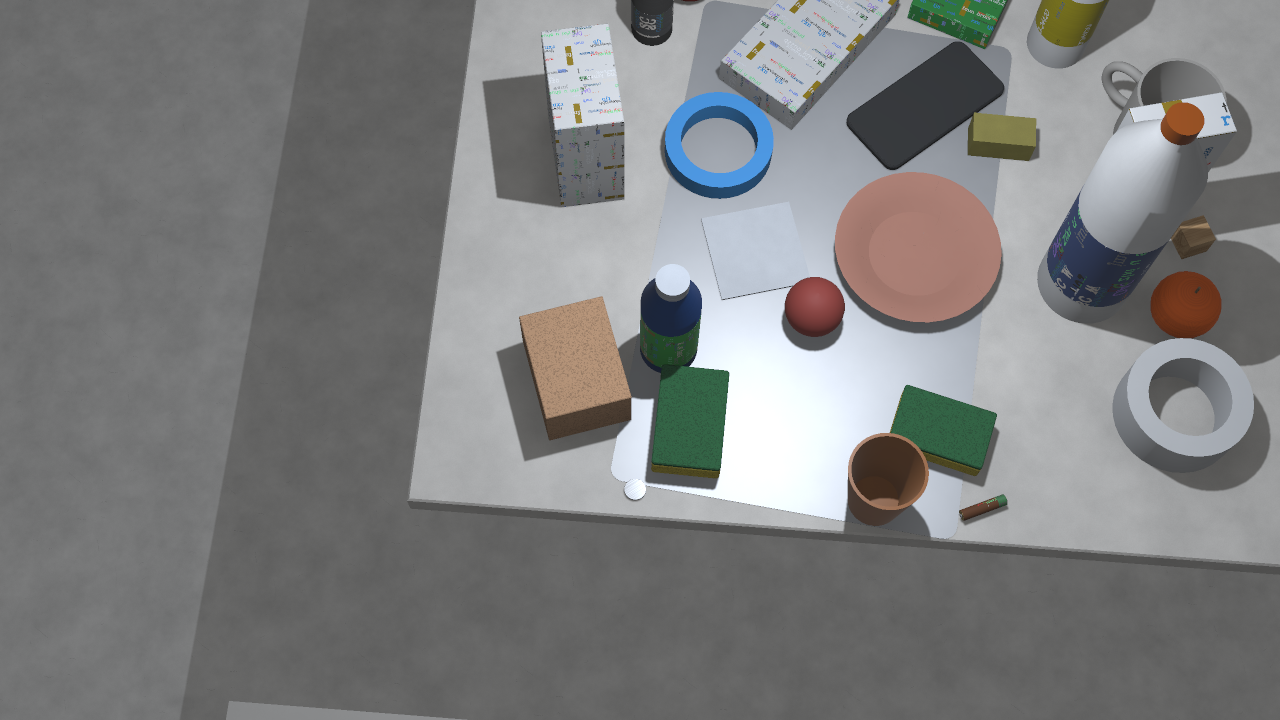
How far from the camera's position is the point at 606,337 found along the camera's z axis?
147.5 centimetres

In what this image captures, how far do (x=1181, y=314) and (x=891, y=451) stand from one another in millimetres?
311

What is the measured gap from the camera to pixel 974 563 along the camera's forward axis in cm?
231.9

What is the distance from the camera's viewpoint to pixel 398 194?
253.1cm

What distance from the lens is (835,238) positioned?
5.115ft

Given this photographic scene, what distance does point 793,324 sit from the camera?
4.969ft

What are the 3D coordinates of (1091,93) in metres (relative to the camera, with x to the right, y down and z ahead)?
(0.460, -0.271, 1.646)

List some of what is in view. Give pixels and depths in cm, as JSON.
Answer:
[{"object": "sponge", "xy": [690, 421], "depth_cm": 148.0}, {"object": "tile", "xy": [755, 250], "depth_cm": 157.4}]

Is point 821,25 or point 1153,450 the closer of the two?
point 1153,450

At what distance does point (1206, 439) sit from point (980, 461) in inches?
7.97

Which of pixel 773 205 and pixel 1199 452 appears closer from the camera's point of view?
pixel 1199 452

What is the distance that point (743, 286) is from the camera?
1.560 meters

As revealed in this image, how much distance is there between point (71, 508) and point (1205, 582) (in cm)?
163.4

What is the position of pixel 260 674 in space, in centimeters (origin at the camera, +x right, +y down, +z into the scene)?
(-52.9, 43.8, 225.2)

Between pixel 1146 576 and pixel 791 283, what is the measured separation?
1023mm

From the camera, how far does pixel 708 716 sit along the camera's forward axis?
7.334 ft

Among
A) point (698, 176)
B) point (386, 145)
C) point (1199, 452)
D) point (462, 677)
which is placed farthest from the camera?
point (386, 145)

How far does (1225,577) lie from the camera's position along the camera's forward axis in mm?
2314
